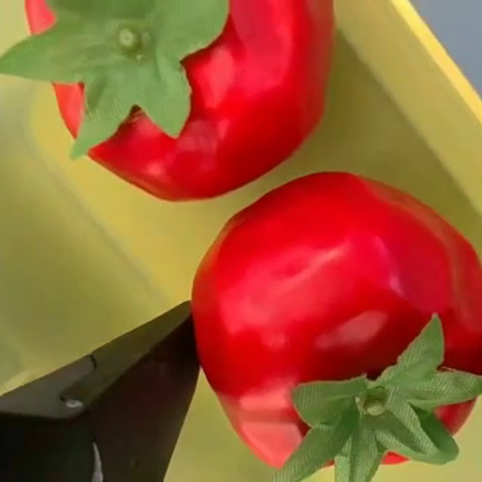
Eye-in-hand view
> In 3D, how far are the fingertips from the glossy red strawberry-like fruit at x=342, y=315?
3.5 cm
